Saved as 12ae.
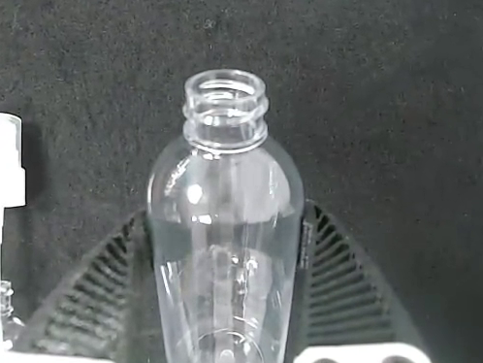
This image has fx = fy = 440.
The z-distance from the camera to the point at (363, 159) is 20.2 cm.
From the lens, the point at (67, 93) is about 21.0 cm away.
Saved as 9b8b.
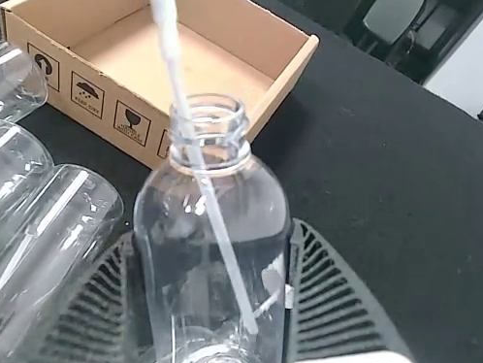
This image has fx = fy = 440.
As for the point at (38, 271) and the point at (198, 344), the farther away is the point at (38, 271).
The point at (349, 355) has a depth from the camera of 8.2 cm.
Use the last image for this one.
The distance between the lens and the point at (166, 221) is 10.5 cm.
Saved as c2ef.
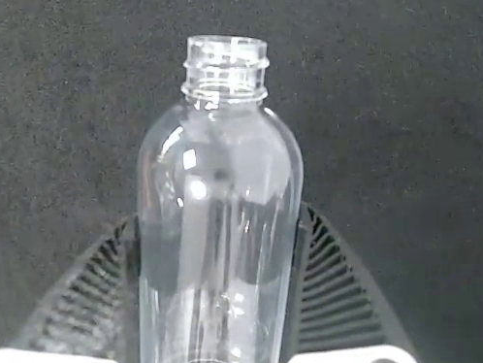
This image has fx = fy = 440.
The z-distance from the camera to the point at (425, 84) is 22.9 cm.
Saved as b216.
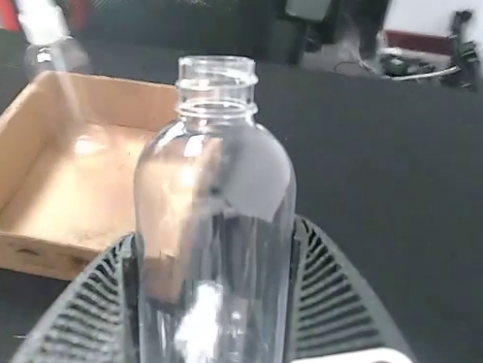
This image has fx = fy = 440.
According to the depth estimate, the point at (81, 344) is 8.6 cm from the camera.
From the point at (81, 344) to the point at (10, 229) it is 25.4 cm.
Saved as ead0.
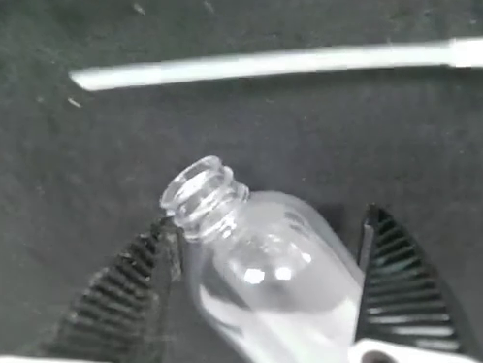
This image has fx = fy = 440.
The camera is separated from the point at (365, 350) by 7.9 cm.
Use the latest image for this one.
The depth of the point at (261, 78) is 11.6 cm.
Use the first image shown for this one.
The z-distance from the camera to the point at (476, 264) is 19.8 cm.
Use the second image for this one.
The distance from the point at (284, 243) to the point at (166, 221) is 3.0 cm.
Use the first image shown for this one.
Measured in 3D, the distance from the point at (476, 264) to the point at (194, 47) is 16.1 cm.
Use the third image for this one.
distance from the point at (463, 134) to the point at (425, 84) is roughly 3.1 cm
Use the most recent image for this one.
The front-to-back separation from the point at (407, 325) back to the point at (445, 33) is 2.3 cm.
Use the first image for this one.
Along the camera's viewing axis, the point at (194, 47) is 20.8 cm out.
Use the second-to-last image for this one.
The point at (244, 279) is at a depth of 11.0 cm.
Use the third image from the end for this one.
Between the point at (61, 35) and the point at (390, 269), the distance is 21.4 cm.
